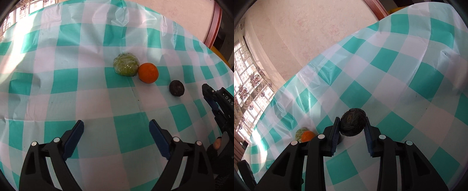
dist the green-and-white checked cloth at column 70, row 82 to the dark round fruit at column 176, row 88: 0.227 m.
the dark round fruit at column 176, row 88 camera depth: 0.173 m.
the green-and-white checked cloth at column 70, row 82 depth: 0.160 m.
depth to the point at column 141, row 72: 0.176 m.
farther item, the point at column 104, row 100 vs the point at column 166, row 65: The point at column 166, row 65.
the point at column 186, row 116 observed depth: 0.154 m.
